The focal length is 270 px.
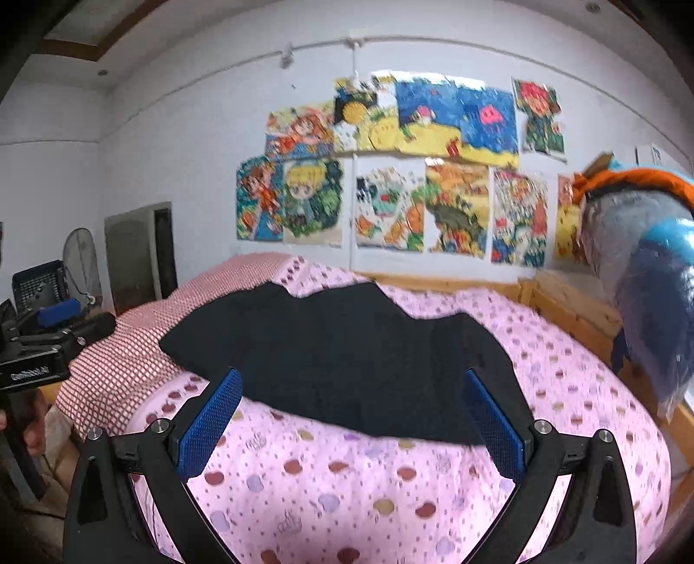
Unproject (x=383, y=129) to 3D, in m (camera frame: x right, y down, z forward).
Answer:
(0.128, -0.610, 0.870)

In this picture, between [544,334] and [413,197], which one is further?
[413,197]

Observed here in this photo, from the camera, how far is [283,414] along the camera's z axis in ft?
0.943

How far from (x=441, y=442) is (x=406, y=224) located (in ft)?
2.749

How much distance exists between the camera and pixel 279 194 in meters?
1.029

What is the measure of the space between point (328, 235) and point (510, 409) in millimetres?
1010

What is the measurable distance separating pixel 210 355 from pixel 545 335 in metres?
0.632

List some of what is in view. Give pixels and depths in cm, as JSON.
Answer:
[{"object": "black garment", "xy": [347, 352], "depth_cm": 29.6}]

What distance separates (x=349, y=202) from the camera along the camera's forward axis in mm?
985

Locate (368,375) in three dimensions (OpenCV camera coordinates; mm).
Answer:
(21, 90, 277)

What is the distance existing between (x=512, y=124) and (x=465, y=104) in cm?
20.6

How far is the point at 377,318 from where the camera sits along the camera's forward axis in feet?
1.222

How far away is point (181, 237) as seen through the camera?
1.199 meters

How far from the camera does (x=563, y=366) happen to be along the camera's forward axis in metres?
0.353

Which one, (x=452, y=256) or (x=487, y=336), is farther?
(x=452, y=256)

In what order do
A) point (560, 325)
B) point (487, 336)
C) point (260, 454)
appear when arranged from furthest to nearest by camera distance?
point (560, 325) → point (487, 336) → point (260, 454)

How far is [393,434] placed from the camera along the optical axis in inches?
10.20

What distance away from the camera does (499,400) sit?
0.079 metres
